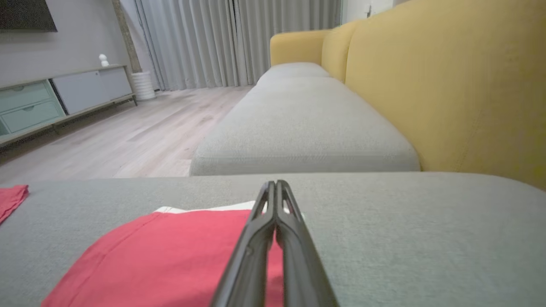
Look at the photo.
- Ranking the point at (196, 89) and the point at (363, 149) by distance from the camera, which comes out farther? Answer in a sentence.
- Checking the point at (196, 89) against the point at (363, 149), the farther from the camera turns out to be the point at (196, 89).
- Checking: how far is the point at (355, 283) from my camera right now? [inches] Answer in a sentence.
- In this image, the depth of the point at (355, 283) is roughly 6.5 inches.
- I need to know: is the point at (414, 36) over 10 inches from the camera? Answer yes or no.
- yes
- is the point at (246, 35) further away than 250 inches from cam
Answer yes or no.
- no
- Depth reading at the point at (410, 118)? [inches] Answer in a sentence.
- Relative to the camera, the point at (410, 118) sits at a depth of 21.3 inches.
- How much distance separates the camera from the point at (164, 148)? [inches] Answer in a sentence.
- Measured from the camera, the point at (164, 148) is 55.2 inches away.
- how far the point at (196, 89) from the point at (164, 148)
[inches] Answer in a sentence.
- From the point at (196, 89) to the point at (164, 148) it is 93.0 inches.
